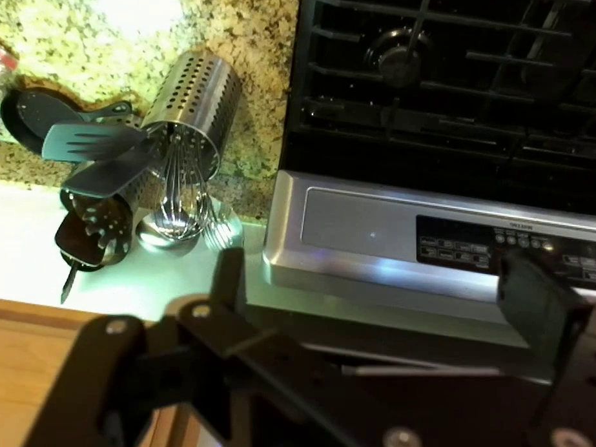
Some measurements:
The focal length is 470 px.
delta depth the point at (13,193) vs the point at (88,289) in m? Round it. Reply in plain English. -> Subtracting the depth of the point at (88,289) from that of the point at (13,193) gives 0.12 m.
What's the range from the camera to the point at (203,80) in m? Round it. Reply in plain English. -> The camera is separated from the point at (203,80) by 0.71 m.
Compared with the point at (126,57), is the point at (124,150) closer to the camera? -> Yep
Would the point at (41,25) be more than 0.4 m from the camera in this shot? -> Yep
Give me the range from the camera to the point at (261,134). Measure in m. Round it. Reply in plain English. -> The distance from the camera to the point at (261,134) is 0.87 m.
